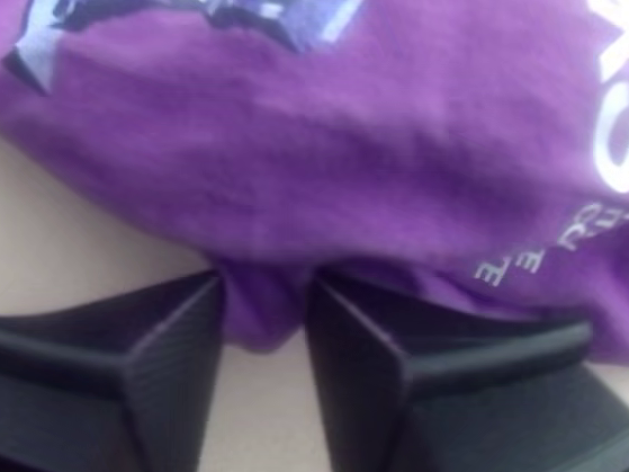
(1) Need to know if the point at x=316, y=435 is further from the camera than the point at x=43, y=371. True or false?
Solution: true
(2) Distance of the point at x=299, y=441 relative to the point at x=20, y=185?
Solution: The distance is about 17.2 centimeters.
(3) Camera distance of the point at x=20, y=185?
Solution: 14.6 centimeters.
(4) please estimate depth for the point at x=297, y=418
Solution: Roughly 14.2 centimeters from the viewpoint.
(5) what's the real distance the point at x=305, y=401 to the point at x=43, y=295
Solution: The distance is about 12.9 centimeters.
(6) How far does the camera sit from the point at x=299, y=441?
Solution: It's roughly 14.3 centimeters from the lens.
(7) I'd like the distance from the camera to the point at x=305, y=401.
Solution: About 14.1 centimeters.
(8) Could you work out the distance between the point at x=297, y=418 and the point at x=316, y=435?
Solution: It's about 1.1 centimeters.
